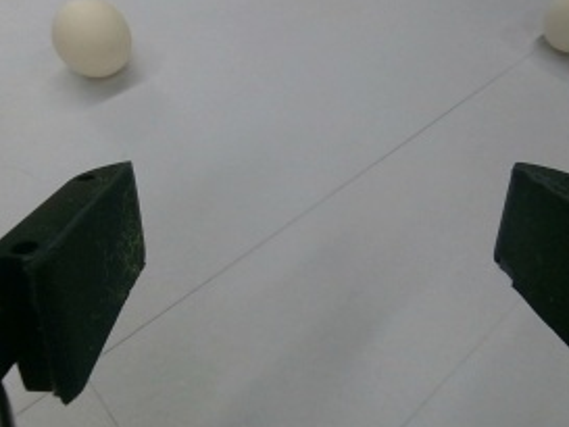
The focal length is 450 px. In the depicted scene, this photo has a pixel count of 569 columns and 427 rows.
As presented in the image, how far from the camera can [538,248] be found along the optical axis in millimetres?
88

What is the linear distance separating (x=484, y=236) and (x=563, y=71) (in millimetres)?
150

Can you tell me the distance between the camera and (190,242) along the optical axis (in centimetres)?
19.8

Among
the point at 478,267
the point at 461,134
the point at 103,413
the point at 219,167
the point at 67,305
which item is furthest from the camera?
the point at 461,134

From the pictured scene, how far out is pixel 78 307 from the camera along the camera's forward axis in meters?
0.07

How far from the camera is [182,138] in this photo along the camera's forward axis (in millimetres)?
233

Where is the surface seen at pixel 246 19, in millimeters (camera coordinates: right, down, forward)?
(-24, -125, 295)

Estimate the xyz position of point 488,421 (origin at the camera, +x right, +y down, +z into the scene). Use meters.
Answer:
(0.074, 0.076, 0.160)

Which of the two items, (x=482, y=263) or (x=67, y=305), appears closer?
(x=67, y=305)

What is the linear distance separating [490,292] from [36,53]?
27.5 centimetres

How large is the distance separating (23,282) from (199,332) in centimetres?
11.3

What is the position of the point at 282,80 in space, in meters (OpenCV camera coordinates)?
(-0.001, -0.077, 0.263)

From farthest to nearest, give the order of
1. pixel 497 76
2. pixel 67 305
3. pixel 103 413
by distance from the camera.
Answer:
pixel 497 76
pixel 103 413
pixel 67 305

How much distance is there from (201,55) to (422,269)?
17.9cm

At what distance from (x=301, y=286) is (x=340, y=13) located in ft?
0.67

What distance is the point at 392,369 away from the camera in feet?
0.56

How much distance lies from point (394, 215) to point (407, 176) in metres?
0.03

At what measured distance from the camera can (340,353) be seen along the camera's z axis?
6.80 inches

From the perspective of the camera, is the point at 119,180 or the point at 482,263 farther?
the point at 482,263

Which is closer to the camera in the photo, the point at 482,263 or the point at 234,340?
the point at 234,340

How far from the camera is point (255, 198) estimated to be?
0.21m

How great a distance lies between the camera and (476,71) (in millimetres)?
277

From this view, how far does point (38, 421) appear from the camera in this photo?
0.502ft
